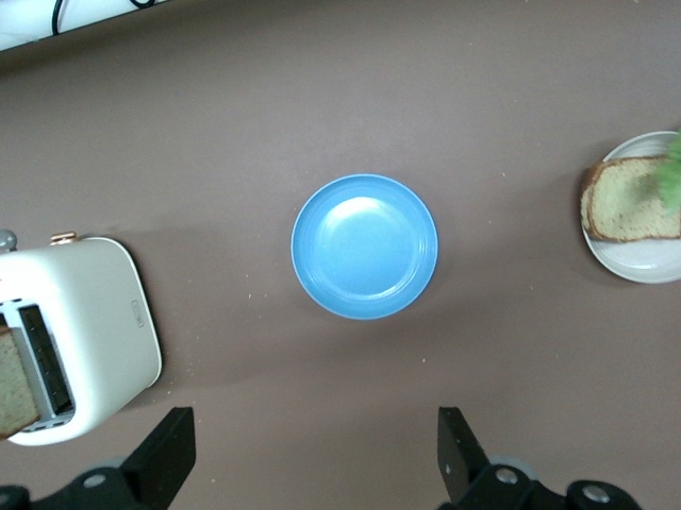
Estimate the camera's range to the spot at pixel <590, 117>. (in inches)
From the lens, the spot at pixel <590, 117> is about 21.7 inches away.
For the log: distance between the spot at pixel <525, 440> and the spot at pixel <267, 323> in inches?
From the spot at pixel <525, 440> to the spot at pixel <267, 323> it is 16.7 inches.
The spot at pixel <525, 440> — depth in inches?
The image puts the spot at pixel <525, 440> at a depth of 24.2 inches.
what depth is the spot at pixel <603, 290> at
(in inches)
From the lens, the spot at pixel <603, 290> is about 22.9 inches away.
Camera-to-spot at pixel <267, 323> range in inches?
In this image, the depth of the spot at pixel <267, 323> is roughly 23.8 inches.
How far does the spot at pixel <341, 96> lie from the point of view of this shot in inches?
The spot at pixel <341, 96> has a depth from the camera of 22.0 inches.
How far off is the spot at pixel <586, 264> from whoever took this picture in inches?
The z-distance from the camera to the spot at pixel <586, 264> is 22.7 inches.
